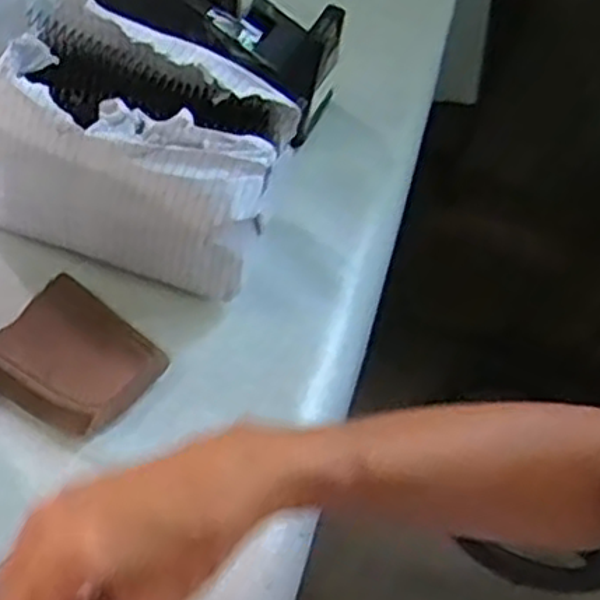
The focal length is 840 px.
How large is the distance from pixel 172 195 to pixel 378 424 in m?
0.18

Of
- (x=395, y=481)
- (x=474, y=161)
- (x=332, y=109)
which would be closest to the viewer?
(x=395, y=481)

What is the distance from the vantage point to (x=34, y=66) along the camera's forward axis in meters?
0.52

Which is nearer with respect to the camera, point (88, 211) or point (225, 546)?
point (225, 546)

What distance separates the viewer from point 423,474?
36.6cm

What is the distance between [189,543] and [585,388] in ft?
5.63

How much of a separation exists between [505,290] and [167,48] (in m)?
1.25

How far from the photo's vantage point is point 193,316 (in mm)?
530

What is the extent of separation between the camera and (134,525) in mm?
292

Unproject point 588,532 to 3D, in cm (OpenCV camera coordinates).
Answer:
(12.7, 10.4, 39.9)

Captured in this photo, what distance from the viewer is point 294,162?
65.6cm

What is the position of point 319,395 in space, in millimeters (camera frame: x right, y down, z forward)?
(11, 59, 528)

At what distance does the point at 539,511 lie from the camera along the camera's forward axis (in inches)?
15.38

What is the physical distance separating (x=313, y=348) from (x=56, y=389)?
0.544ft

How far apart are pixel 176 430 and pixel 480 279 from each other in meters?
1.27

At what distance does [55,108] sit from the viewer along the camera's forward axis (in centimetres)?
46.8

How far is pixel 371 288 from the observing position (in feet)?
1.96

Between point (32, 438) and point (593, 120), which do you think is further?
point (593, 120)

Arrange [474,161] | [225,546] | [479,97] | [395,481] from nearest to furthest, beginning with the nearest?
[225,546] → [395,481] → [479,97] → [474,161]

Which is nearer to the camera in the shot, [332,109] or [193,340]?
[193,340]

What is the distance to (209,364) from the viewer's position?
51.7 cm

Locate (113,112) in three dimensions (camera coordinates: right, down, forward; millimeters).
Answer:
(-111, -112, 492)

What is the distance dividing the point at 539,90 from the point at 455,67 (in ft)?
0.58
